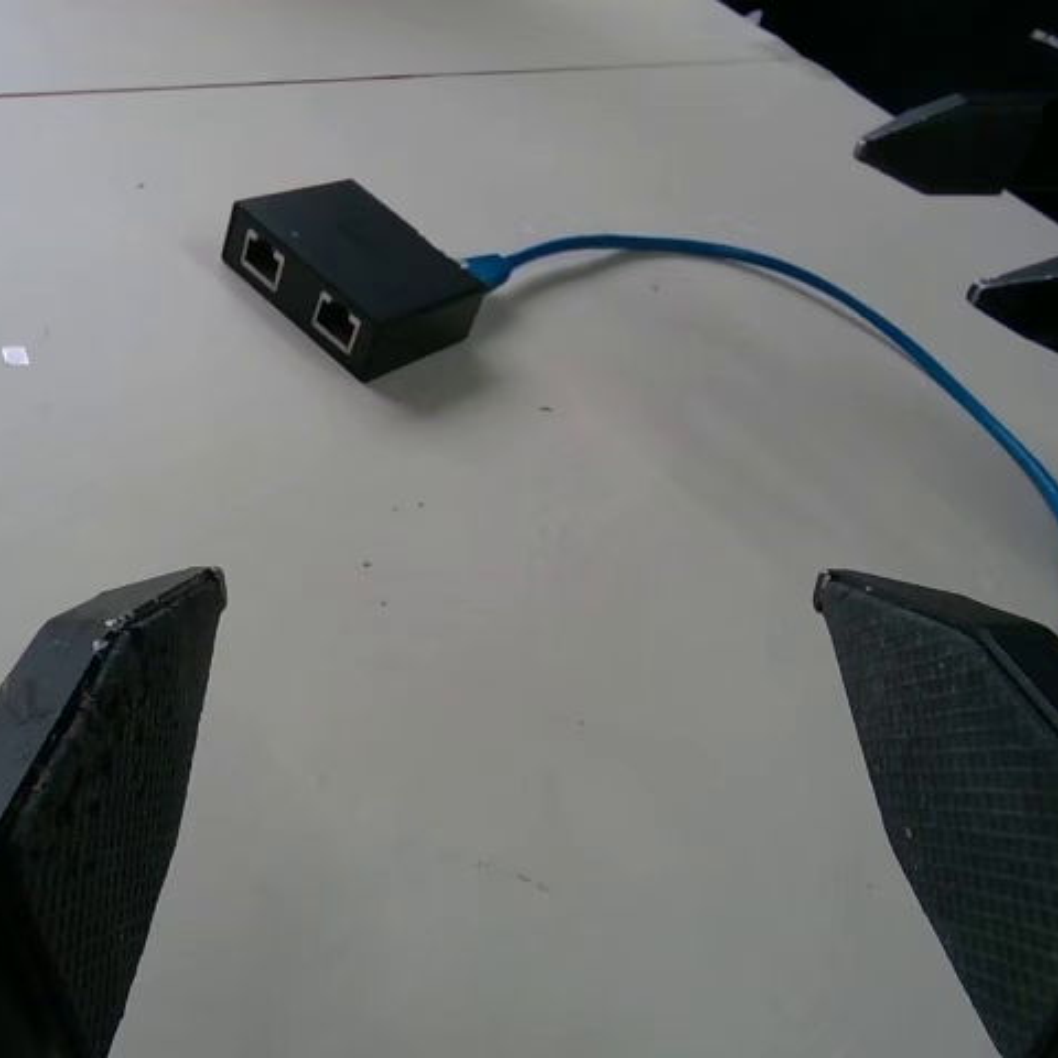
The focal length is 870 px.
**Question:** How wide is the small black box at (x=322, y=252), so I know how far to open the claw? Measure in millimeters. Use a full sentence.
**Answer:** To grasp the small black box at (x=322, y=252), the gripper must open about 65 mm.

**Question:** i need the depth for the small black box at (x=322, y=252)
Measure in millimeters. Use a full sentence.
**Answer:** In camera coordinates, the small black box at (x=322, y=252) has a depth of 235 mm.

